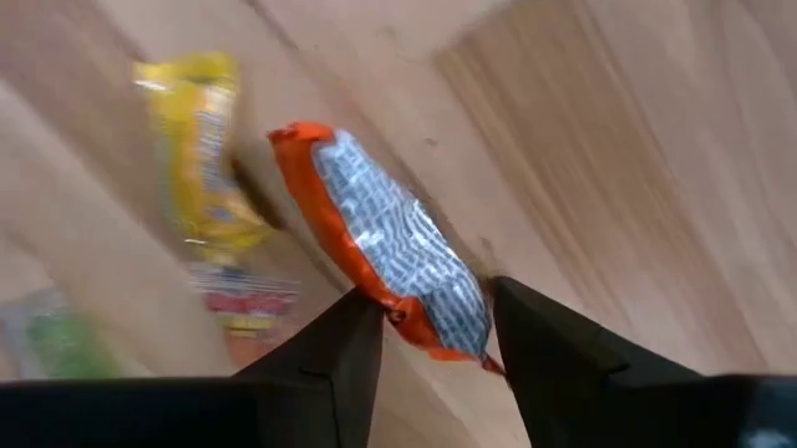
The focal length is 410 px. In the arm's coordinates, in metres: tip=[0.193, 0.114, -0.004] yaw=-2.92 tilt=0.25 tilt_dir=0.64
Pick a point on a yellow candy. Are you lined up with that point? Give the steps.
Yellow candy: pixel (201, 143)
Going straight down, the gripper lands at: (446, 294)
Offset right in the picture ≈ -0.064 m
Offset up in the picture ≈ 0.038 m
Picture right, in the arm's axes = (cos(yaw), sin(yaw)) = (cos(-2.92), sin(-2.92)) = (-0.976, -0.220)
Picture up, in the arm's axes = (-sin(yaw), cos(yaw)) = (0.220, -0.976)
Move = offset right × picture right + offset up × picture up = -0.064 × (-0.976, -0.220) + 0.038 × (0.220, -0.976) = (0.071, -0.023) m
New position = tip + move = (0.193, 0.114) + (0.071, -0.023) = (0.264, 0.091) m
Distance to move = √(0.071² + (-0.023)²) = 0.075 m
Lined up (within 0.02 m)? 0.075 ≥ 0.02, so no
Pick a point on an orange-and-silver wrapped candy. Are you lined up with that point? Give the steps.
Orange-and-silver wrapped candy: pixel (380, 237)
Going straight down, the gripper lands at: (446, 294)
Offset right in the picture ≈ -0.014 m
Offset up in the picture ≈ 0.023 m
Picture right, in the arm's axes = (cos(yaw), sin(yaw)) = (cos(-2.92), sin(-2.92)) = (-0.976, -0.220)
Picture up, in the arm's axes = (-sin(yaw), cos(yaw)) = (0.220, -0.976)
Move = offset right × picture right + offset up × picture up = -0.014 × (-0.976, -0.220) + 0.023 × (0.220, -0.976) = (0.019, -0.019) m
New position = tip + move = (0.193, 0.114) + (0.019, -0.019) = (0.212, 0.095) m
Distance to move = √(0.019² + (-0.019)²) = 0.027 m
Lined up (within 0.02 m)? 0.027 ≥ 0.02, so no
